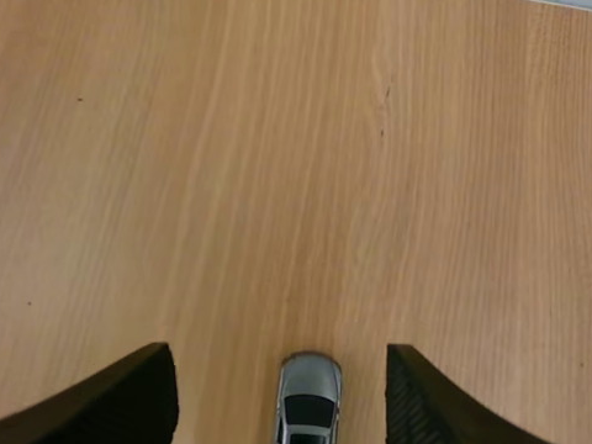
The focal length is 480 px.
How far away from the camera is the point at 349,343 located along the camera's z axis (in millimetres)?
215

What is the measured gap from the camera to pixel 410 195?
0.762 feet

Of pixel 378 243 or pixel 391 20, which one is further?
pixel 391 20

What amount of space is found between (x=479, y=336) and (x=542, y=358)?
31 millimetres

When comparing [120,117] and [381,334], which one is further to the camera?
[120,117]

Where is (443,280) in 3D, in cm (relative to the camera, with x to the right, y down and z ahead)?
(7.0, 2.8, 22.1)

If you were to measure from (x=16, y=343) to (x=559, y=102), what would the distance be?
0.288 metres

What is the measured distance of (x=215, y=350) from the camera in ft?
0.704

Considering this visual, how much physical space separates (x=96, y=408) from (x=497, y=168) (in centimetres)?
21.1

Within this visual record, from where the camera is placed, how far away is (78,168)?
236mm

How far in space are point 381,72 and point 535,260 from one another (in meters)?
0.124

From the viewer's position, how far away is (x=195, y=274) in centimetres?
22.3

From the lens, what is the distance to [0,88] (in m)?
0.247

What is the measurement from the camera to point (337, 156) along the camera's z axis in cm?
23.7

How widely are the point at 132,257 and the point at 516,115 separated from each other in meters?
0.204

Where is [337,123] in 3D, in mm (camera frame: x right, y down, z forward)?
(21, -50, 242)

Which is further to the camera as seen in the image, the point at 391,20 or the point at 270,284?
the point at 391,20

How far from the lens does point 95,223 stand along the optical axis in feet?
0.753

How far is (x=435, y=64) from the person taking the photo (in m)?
0.250

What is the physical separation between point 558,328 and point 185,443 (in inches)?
6.96

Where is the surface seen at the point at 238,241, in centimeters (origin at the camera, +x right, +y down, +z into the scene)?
(-2.6, 0.9, 22.7)
